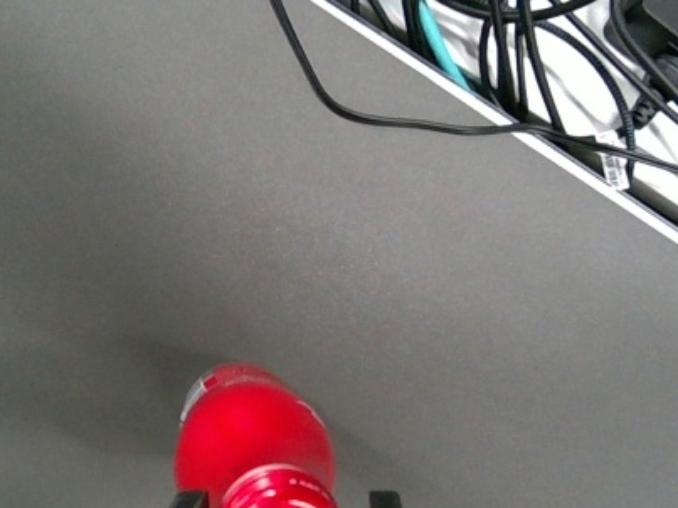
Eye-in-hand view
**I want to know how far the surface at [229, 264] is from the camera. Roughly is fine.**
Depth: 32 centimeters.

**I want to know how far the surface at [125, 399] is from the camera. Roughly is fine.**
Depth: 30 centimeters.

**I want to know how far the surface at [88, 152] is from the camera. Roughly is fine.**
Depth: 31 centimeters.

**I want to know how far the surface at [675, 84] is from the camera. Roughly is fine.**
Depth: 36 centimeters.

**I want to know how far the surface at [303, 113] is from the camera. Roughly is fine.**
Depth: 33 centimeters.

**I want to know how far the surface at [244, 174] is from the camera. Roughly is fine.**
Depth: 32 centimeters.

